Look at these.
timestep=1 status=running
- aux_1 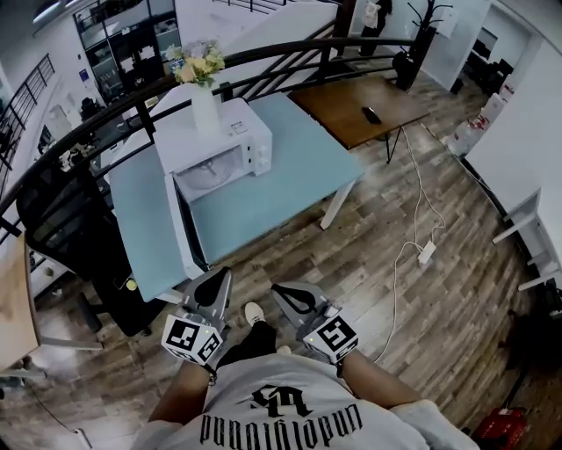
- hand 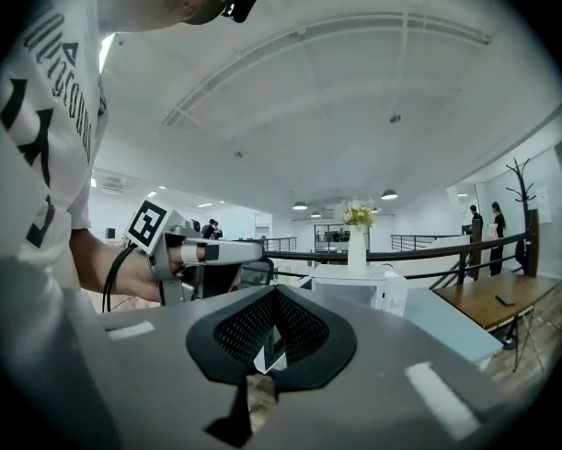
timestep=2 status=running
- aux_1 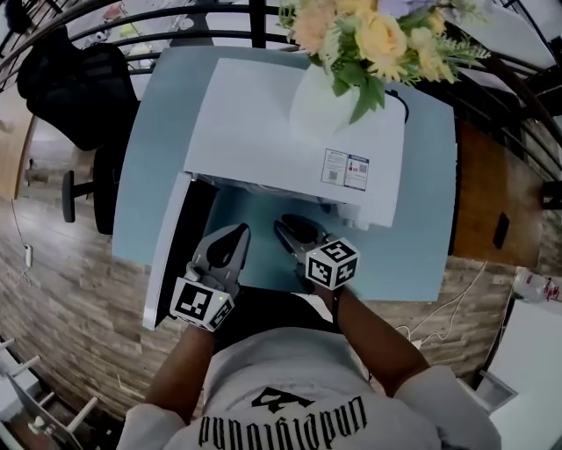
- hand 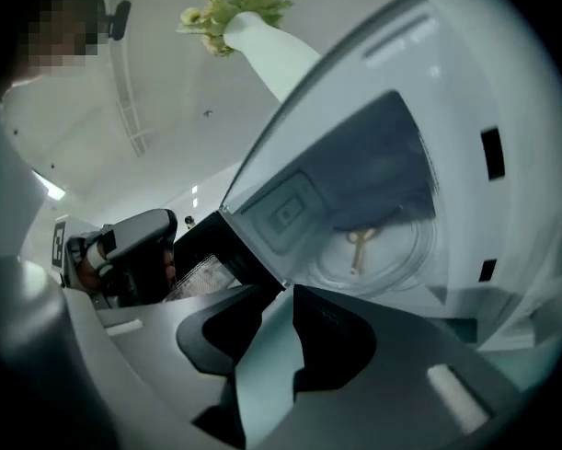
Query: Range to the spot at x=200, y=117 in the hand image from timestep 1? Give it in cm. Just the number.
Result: 208.7
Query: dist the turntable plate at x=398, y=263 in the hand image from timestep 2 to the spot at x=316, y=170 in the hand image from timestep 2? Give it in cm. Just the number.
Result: 30.7
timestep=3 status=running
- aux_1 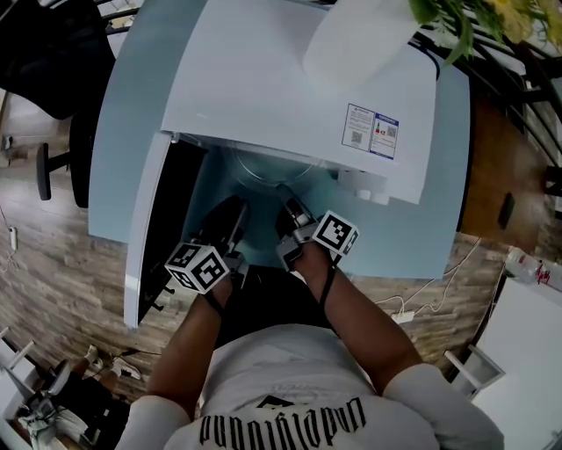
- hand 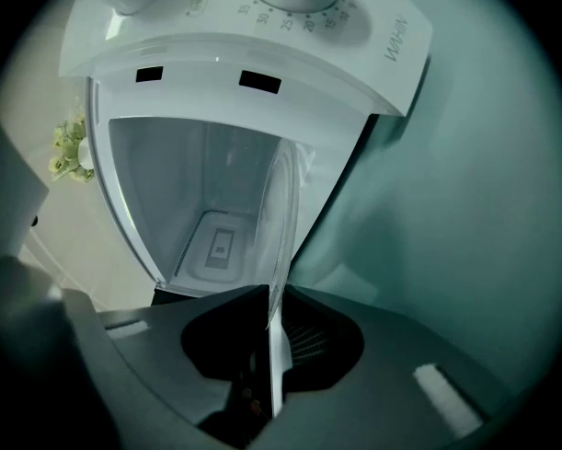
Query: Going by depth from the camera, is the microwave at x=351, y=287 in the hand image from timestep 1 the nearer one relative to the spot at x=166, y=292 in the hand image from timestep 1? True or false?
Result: false
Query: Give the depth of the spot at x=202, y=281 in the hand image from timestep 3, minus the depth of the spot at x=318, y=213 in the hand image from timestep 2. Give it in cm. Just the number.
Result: -15.3
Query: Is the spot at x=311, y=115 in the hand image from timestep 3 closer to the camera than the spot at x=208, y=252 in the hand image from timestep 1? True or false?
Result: true
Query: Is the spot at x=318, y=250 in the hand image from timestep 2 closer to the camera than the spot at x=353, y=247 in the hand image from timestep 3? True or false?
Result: false
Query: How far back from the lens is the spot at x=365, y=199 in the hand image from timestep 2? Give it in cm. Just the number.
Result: 31.3
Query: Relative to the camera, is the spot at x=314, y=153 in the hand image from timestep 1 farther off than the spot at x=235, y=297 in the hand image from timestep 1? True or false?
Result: true
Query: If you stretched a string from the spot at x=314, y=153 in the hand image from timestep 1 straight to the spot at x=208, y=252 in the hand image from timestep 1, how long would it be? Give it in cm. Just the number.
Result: 384.0
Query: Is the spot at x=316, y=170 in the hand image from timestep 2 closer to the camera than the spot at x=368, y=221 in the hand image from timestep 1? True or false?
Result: true
